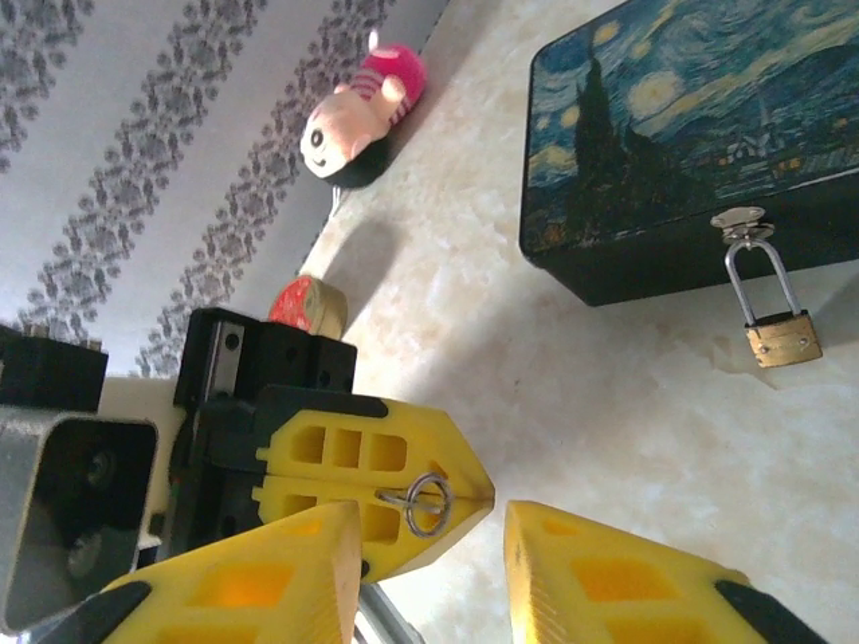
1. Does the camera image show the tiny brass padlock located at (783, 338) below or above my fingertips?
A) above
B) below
A
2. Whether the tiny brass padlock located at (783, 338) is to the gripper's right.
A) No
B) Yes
B
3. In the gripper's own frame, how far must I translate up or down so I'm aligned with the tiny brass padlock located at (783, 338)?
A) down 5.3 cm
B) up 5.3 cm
A
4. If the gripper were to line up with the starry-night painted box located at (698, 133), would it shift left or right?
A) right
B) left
A
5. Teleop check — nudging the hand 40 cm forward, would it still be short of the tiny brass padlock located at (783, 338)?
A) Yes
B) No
B
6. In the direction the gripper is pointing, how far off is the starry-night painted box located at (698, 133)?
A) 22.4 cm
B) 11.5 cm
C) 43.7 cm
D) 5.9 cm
A
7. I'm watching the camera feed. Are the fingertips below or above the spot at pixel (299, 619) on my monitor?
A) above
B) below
A
